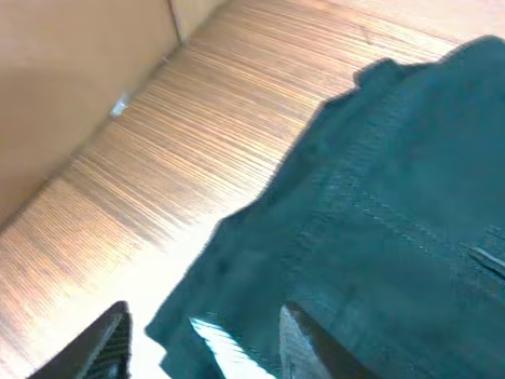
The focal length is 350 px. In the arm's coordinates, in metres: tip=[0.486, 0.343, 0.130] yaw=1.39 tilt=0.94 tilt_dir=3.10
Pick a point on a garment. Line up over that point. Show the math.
Garment: pixel (394, 232)
Going straight down, the gripper lands at: (230, 337)
Error right in the picture ≈ 0.076 m
Error up in the picture ≈ 0.046 m
Picture right, in the arm's axes = (cos(yaw), sin(yaw)) = (cos(1.39), sin(1.39)) = (0.180, 0.984)
Picture up, in the arm's axes = (-sin(yaw), cos(yaw)) = (-0.984, 0.180)
Move = error right × picture right + error up × picture up = 0.076 × (0.180, 0.984) + 0.046 × (-0.984, 0.180) = (-0.032, 0.083) m
New position = tip + move = (0.486, 0.343) + (-0.032, 0.083) = (0.454, 0.426) m
Length of the move = √((-0.032)² + 0.083²) = 0.089 m
Lined up before the move (within 0.02 m)? 0.089 ≥ 0.02, so no
